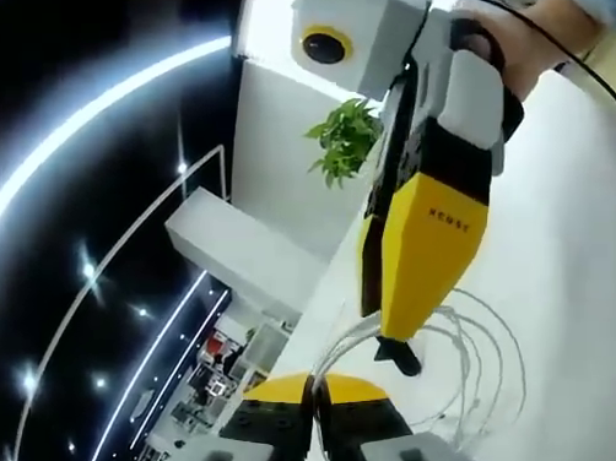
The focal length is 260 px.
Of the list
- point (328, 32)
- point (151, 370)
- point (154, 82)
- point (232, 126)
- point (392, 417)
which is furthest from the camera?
point (151, 370)

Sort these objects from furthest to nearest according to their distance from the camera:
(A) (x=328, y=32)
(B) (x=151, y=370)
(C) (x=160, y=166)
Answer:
(B) (x=151, y=370)
(C) (x=160, y=166)
(A) (x=328, y=32)

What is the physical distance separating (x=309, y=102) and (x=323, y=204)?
1.18 meters

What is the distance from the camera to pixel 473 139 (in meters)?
0.07

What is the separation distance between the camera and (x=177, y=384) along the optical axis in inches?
146.68

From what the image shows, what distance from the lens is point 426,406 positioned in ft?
0.44

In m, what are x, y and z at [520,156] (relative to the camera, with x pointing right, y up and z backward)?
(0.207, 0.079, -0.182)

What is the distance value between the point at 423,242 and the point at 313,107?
7.756ft

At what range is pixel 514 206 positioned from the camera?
166 mm

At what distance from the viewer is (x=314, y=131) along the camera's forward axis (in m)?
0.84

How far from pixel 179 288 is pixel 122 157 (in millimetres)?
2424

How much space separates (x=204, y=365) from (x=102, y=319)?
1.99 metres

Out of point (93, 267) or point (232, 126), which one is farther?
point (232, 126)

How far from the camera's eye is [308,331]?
65.5 cm

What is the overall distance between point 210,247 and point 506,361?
8.662 feet

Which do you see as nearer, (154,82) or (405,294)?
(405,294)

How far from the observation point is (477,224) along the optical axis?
6.7 cm

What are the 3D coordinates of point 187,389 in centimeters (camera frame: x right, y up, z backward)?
(-224.7, -285.9, -371.2)

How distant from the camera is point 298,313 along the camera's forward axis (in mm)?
2430

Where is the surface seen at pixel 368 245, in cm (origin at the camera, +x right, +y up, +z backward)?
(2.9, -0.7, -12.1)

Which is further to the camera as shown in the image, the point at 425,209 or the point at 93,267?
the point at 93,267

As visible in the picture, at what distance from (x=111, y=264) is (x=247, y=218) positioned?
162.5cm

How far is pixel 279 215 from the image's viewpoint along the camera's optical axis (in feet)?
11.25
